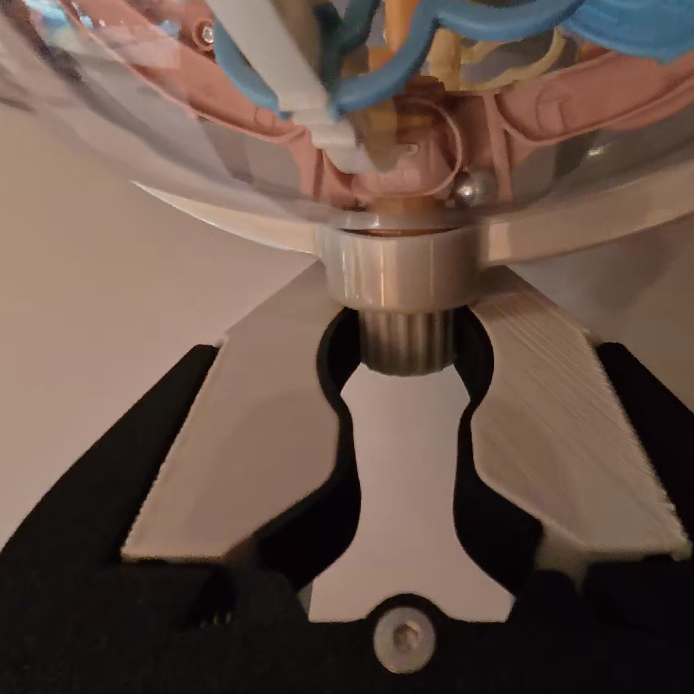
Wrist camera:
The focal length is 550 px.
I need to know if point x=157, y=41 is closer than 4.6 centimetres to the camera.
No
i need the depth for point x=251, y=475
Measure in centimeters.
It's about 7.6 centimetres away.
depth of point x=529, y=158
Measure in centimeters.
Estimated at 8.0 centimetres.
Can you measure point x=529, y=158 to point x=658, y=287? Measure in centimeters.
I'd say 12.0 centimetres.
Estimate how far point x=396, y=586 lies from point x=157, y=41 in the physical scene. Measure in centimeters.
About 22.3 centimetres apart.
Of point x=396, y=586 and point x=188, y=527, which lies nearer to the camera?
Point x=188, y=527, it seems.
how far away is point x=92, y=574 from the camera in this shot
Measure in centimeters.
That's 6.8 centimetres.
